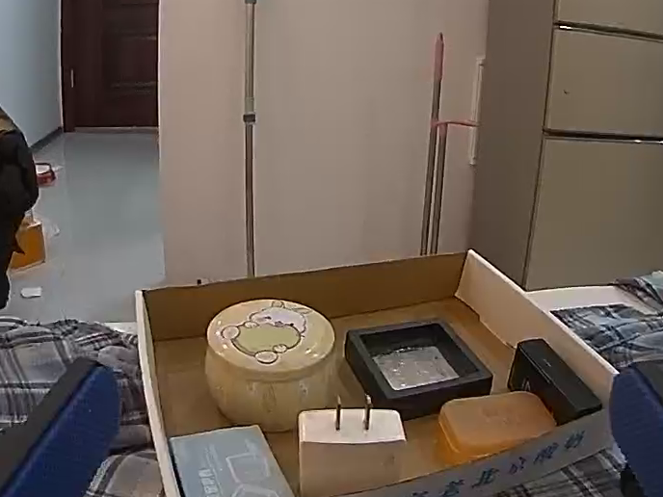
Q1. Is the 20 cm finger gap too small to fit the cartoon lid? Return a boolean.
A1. False

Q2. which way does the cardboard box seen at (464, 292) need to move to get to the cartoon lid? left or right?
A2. Left.

